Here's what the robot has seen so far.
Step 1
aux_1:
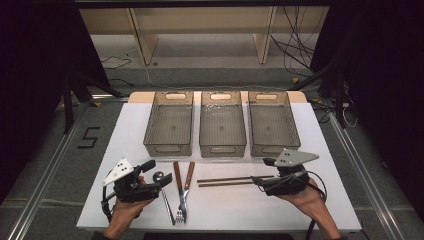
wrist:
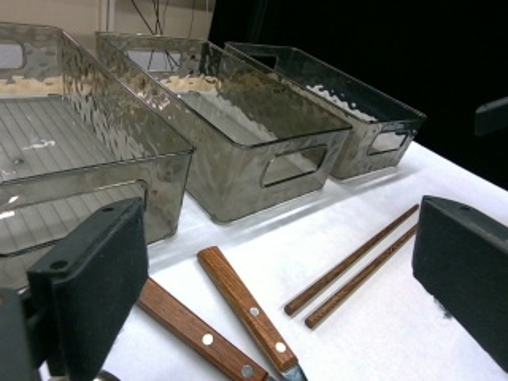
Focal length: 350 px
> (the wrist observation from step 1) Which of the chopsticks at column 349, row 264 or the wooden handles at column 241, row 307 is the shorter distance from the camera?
The wooden handles.
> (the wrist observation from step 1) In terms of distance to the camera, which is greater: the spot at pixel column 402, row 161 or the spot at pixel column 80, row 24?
The spot at pixel column 80, row 24.
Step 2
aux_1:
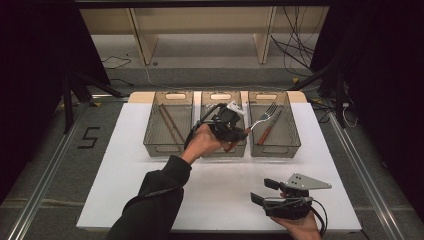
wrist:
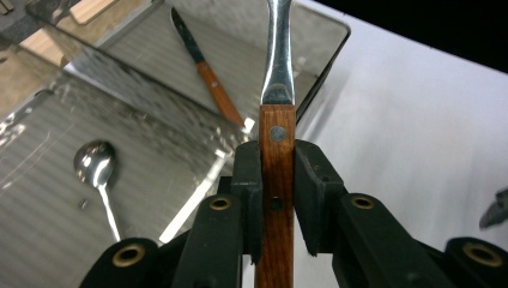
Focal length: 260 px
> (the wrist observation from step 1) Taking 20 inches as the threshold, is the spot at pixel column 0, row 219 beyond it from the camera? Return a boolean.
False
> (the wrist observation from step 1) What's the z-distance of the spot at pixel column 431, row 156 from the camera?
Around 22.2 inches.
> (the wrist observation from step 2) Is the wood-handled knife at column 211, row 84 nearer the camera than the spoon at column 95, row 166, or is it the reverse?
The spoon.
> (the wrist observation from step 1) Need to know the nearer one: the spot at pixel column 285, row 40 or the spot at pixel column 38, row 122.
The spot at pixel column 38, row 122.
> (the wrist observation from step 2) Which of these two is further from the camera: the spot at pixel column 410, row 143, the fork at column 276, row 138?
The spot at pixel column 410, row 143.
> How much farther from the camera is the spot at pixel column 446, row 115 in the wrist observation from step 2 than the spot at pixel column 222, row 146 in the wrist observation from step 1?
1.8 inches.
